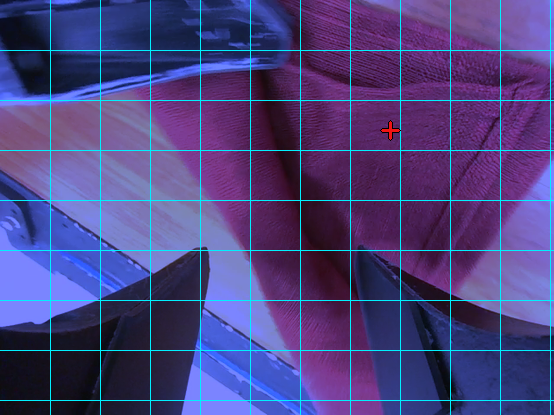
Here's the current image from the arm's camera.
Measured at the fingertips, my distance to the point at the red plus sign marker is 0.068 metres.
